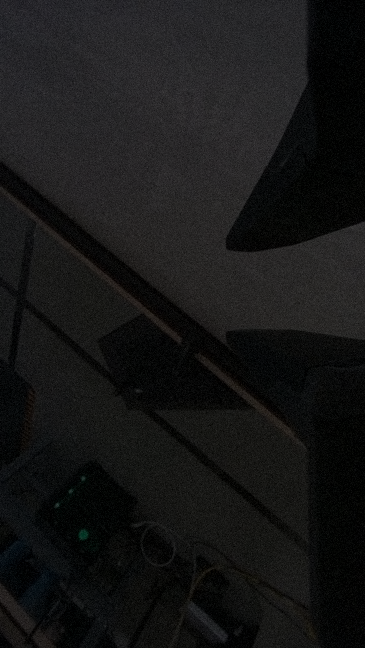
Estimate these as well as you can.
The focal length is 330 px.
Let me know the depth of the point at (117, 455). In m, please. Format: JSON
{"estimate_m": 2.23}
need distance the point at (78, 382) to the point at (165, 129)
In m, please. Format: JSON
{"estimate_m": 2.01}
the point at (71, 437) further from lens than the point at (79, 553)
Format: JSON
{"estimate": true}
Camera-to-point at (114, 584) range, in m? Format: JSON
{"estimate_m": 2.26}
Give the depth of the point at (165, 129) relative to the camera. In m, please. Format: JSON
{"estimate_m": 0.34}
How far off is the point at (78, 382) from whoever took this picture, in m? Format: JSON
{"estimate_m": 2.13}
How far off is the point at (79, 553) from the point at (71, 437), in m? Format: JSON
{"estimate_m": 0.74}
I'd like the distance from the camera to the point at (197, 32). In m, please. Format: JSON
{"estimate_m": 0.29}
